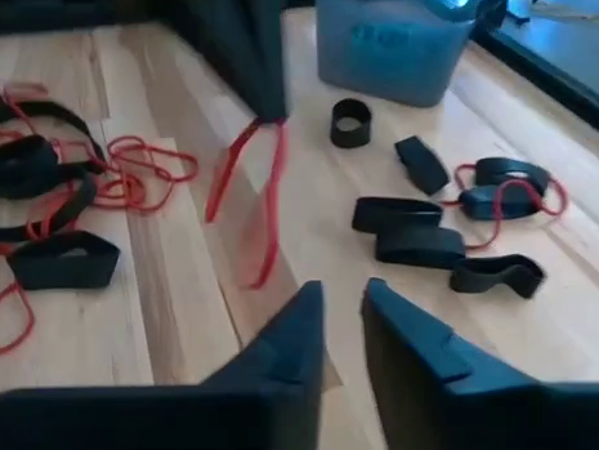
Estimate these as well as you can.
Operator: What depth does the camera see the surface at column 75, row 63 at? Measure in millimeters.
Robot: Somewhere near 407 mm.
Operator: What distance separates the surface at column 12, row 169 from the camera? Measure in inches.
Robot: 10.6 in.
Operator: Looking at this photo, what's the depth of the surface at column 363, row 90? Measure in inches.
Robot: About 15.4 in.
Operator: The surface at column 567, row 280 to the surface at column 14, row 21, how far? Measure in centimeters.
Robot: 55.4 cm or so.
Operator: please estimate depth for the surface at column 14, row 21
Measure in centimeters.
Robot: Somewhere near 43.5 cm.
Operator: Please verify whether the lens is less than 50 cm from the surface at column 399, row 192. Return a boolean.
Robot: True
